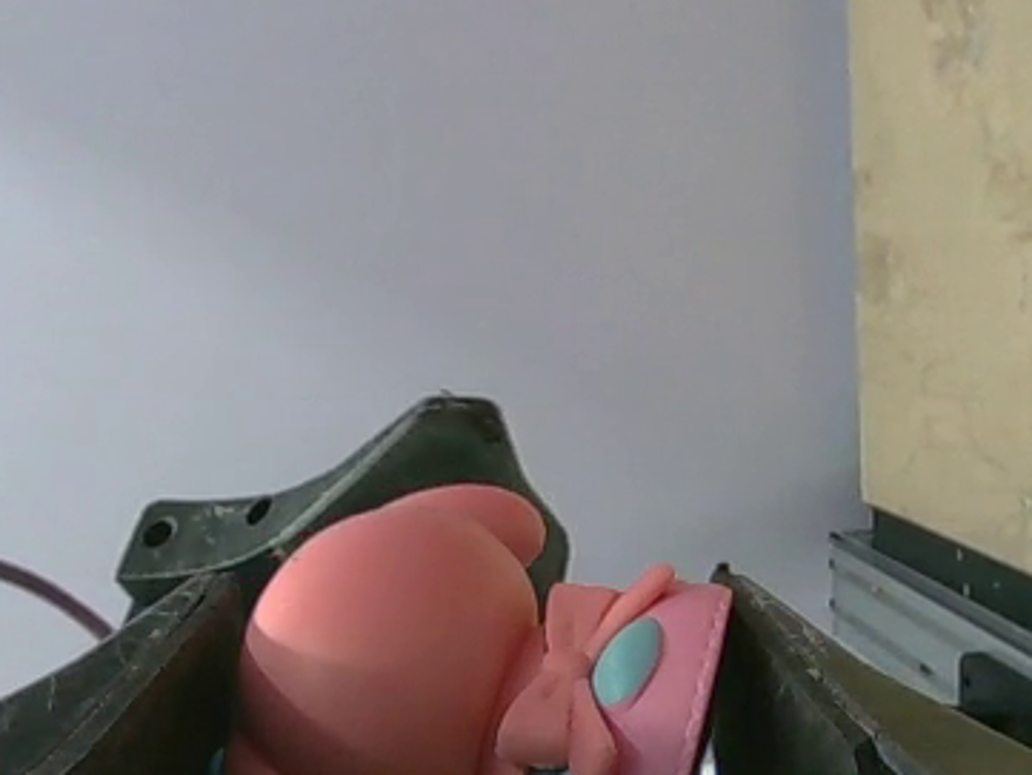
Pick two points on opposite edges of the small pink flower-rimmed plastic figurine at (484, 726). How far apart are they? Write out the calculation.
True size ≈ 4.9 cm
Edges: (241, 681), (699, 766)
Size in the image = √((699 − 241)² + (766 − 681)²) = 466 px
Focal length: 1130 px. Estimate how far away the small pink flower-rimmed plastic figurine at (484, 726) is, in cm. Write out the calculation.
Distance from the camera = focal length × true size ÷ size in the image = 1130 × 4.9 ÷ 466 = 11.9 cm
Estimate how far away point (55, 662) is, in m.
0.76
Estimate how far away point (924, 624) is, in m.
0.65
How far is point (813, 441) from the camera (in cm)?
75.8
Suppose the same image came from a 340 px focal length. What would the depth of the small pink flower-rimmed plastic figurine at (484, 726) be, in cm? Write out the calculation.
Distance from the camera = focal length × true size ÷ size in the image = 340 × 4.9 ÷ 466 = 3.6 cm
